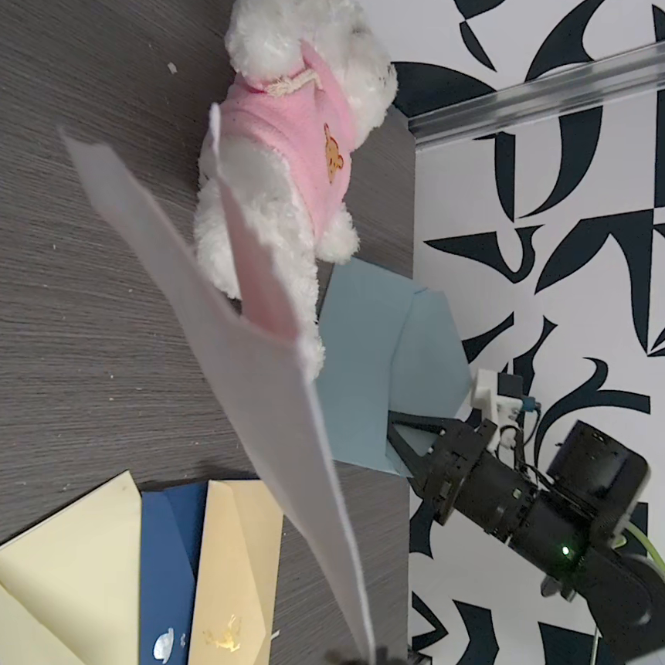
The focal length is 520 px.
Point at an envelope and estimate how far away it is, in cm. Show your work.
Location: (235, 581)
Endpoints: (190, 638), (269, 646)
Apparent span = √((269 − 190)² + (646 − 638)²) = 79 px
True span ≈ 6.0 cm
Distance = focal length × true span / apparent span = 520 × 6.0 / 79 = 39.5 cm
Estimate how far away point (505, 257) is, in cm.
71.5
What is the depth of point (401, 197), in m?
0.700
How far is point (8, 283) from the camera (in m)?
0.296
